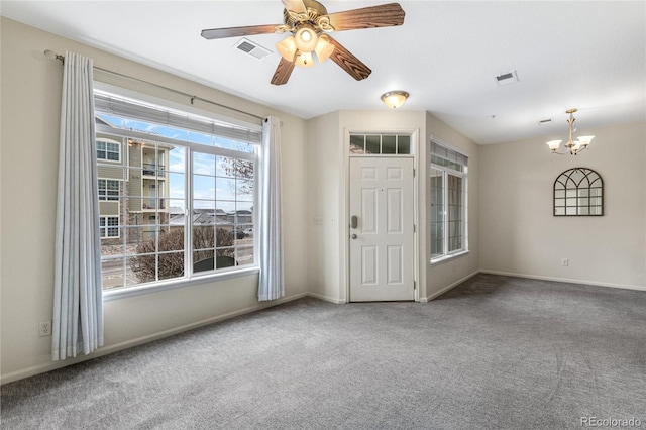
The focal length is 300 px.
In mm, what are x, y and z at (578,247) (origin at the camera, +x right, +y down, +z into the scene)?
(4500, 577, 5297)

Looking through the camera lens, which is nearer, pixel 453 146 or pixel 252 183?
pixel 252 183

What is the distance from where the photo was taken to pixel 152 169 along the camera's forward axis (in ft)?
10.1

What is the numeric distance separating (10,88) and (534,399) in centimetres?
428

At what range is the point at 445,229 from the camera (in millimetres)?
5254

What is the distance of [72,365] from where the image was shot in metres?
2.45

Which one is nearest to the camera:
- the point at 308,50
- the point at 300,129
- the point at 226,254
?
the point at 308,50

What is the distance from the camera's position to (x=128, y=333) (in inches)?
110

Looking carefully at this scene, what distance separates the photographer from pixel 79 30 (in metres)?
2.40

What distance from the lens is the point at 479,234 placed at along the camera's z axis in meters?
6.34

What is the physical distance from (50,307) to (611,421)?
3938mm

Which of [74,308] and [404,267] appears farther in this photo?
[404,267]

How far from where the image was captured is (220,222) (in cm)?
364

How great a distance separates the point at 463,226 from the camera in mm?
5855

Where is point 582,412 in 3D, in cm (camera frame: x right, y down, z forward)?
(160, 121, 185)

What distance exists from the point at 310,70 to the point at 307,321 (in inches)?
107

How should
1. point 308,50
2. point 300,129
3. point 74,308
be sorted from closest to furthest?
1. point 308,50
2. point 74,308
3. point 300,129

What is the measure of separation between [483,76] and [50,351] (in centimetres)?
466

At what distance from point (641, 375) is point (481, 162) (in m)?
4.76

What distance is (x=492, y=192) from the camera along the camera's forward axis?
619 cm

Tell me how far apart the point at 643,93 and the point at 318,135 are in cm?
401

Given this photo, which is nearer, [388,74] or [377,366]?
[377,366]

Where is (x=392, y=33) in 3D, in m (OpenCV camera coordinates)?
(0.56, -1.46, 2.42)
